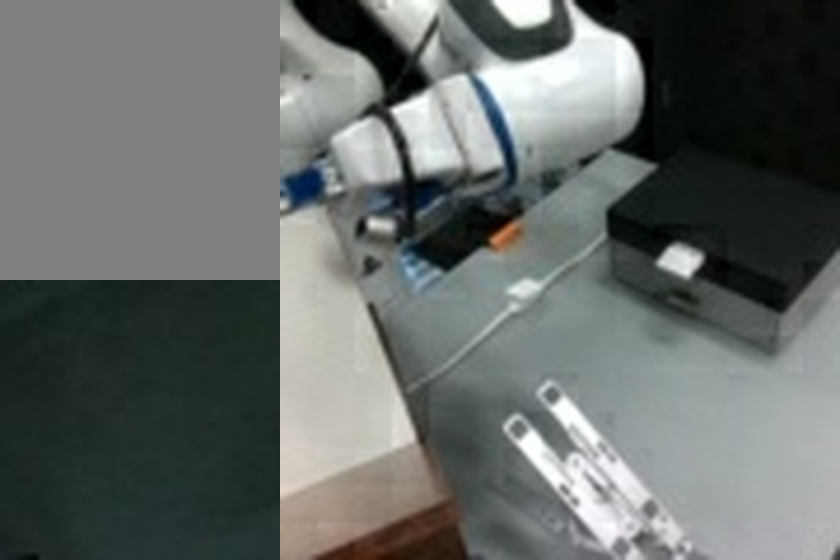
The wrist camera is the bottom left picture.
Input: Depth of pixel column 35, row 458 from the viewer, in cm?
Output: 63.2 centimetres
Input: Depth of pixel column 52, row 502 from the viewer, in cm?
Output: 65.6 centimetres
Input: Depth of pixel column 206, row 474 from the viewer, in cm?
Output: 58.9 centimetres
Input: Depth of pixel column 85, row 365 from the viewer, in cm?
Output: 56.1 centimetres
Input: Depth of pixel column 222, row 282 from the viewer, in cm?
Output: 48.8 centimetres
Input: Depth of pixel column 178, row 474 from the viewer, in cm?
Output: 59.7 centimetres
